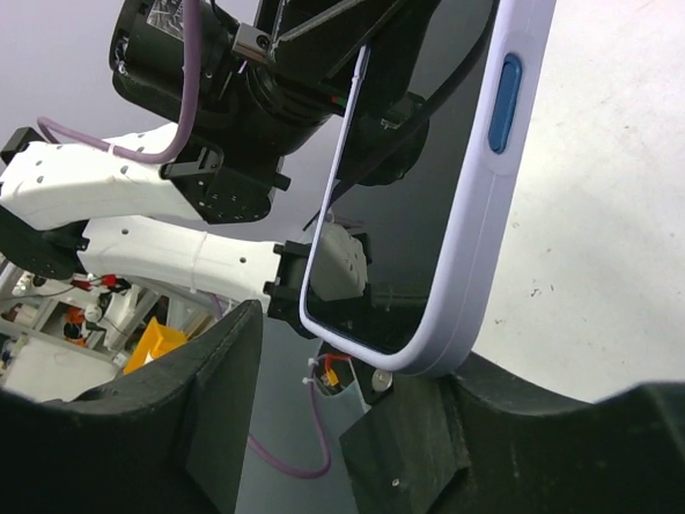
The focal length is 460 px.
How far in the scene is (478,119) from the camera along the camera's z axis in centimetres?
7.8

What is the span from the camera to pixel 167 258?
45.0 centimetres

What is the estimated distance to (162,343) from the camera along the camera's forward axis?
90.1cm

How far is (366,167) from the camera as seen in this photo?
0.415 feet

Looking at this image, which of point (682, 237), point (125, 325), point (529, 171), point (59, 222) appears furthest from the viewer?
point (125, 325)

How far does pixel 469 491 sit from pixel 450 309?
2.7 cm

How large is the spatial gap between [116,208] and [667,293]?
0.426 m

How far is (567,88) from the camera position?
495 mm

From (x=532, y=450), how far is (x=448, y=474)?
0.032 meters

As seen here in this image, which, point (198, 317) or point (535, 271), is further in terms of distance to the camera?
point (198, 317)

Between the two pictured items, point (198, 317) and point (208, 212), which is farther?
point (198, 317)

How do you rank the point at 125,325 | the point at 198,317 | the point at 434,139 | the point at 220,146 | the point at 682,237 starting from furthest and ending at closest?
the point at 125,325
the point at 198,317
the point at 682,237
the point at 220,146
the point at 434,139

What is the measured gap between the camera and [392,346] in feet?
0.286

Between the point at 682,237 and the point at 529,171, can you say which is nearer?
the point at 682,237

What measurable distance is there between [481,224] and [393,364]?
0.030 meters

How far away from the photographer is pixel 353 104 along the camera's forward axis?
0.142 m

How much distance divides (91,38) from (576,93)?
1.914 feet

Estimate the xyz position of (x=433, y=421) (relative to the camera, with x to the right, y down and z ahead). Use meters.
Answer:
(0.018, 0.032, 0.088)

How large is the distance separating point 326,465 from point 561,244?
342 millimetres

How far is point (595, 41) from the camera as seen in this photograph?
1.628 ft

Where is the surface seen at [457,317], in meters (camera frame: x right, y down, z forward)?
(0.020, 0.010, 0.078)

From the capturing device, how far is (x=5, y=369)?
260.4 cm

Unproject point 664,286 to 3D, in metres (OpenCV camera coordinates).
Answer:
(0.236, 0.022, 0.334)
